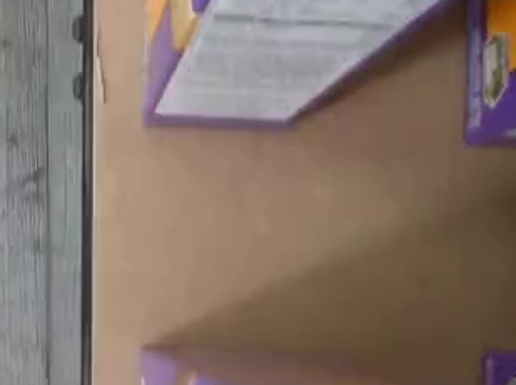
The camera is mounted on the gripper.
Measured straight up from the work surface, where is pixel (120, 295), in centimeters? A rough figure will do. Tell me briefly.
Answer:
Measured up from the work surface, pixel (120, 295) is at 0 centimeters.
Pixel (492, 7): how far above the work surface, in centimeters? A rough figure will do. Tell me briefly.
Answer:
Pixel (492, 7) is 2 centimeters above the work surface.
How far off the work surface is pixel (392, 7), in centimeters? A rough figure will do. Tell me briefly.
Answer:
Relative to the work surface, the height of pixel (392, 7) is 14 centimeters.
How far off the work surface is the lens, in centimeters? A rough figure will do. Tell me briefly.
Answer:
The camera is 33 centimeters above the work surface.
